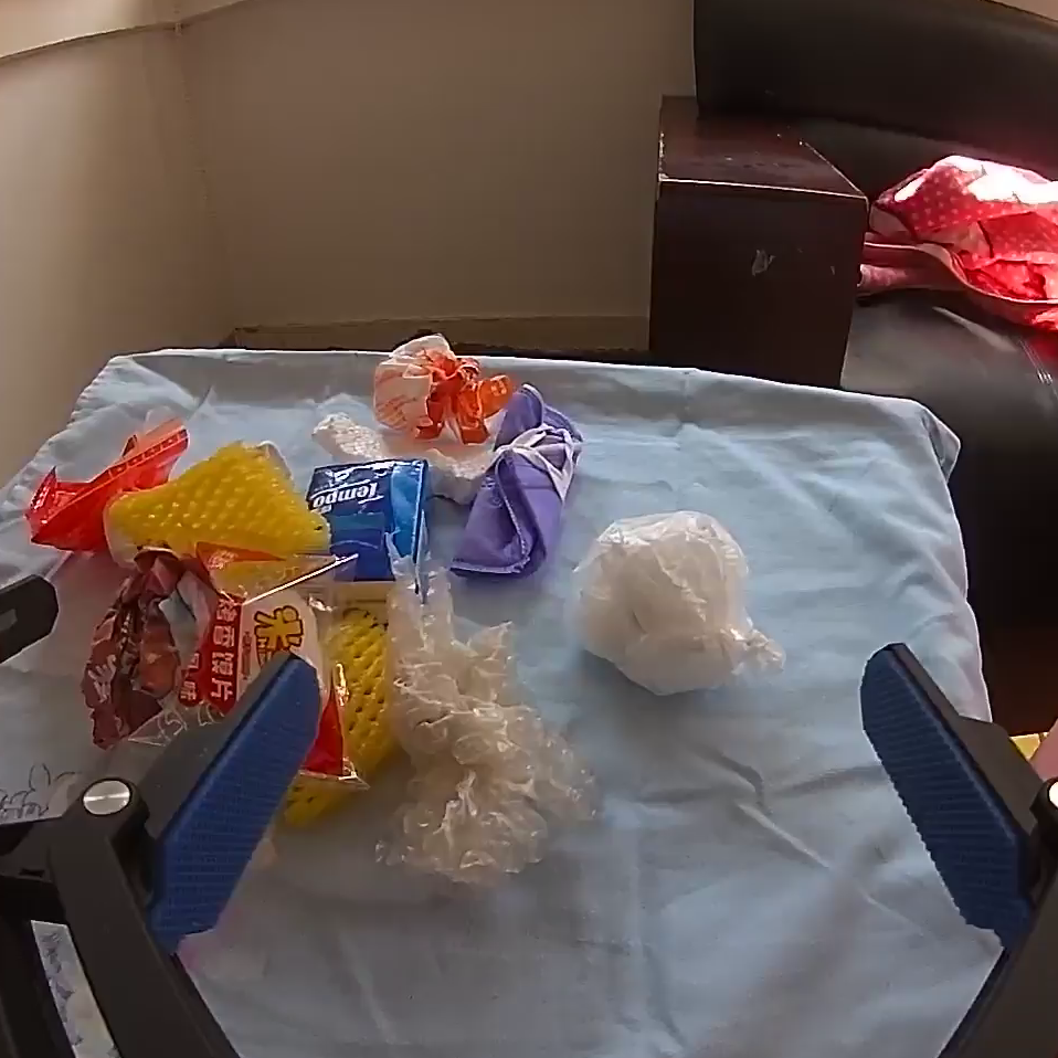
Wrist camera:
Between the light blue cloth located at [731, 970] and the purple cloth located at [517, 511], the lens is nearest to the light blue cloth.
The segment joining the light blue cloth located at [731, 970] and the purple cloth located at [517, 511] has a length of 18.5 cm.
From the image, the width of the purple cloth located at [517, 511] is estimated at 3.4 cm.
